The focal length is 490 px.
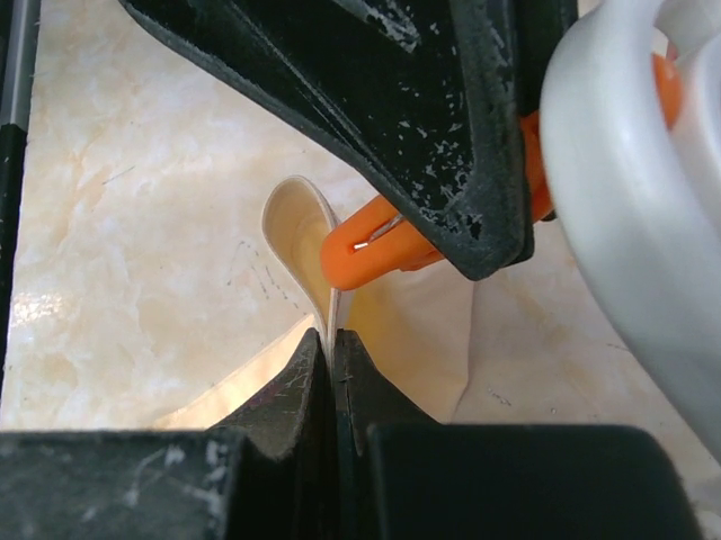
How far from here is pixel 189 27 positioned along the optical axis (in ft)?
0.26

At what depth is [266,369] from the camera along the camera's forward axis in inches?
8.37

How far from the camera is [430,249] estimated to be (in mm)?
92

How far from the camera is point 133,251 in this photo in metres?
0.25

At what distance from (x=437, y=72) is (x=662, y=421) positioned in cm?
18.7

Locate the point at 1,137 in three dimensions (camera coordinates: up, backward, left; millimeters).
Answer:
(79, -282, 214)

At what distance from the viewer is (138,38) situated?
299mm

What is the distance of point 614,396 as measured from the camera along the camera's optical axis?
195mm

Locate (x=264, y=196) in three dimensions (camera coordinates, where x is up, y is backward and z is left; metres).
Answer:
(0.037, -0.247, 0.049)

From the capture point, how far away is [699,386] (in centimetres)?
4.9

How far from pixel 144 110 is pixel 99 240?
0.268 feet

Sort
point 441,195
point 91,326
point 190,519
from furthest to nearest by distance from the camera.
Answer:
point 91,326, point 441,195, point 190,519

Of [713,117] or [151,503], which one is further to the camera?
[713,117]

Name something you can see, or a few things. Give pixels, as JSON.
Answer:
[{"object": "underwear", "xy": [297, 225]}]

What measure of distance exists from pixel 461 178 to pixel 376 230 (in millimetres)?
32

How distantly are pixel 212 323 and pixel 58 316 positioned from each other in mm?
83

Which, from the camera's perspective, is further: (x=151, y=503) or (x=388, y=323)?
(x=388, y=323)

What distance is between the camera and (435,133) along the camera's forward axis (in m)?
0.07
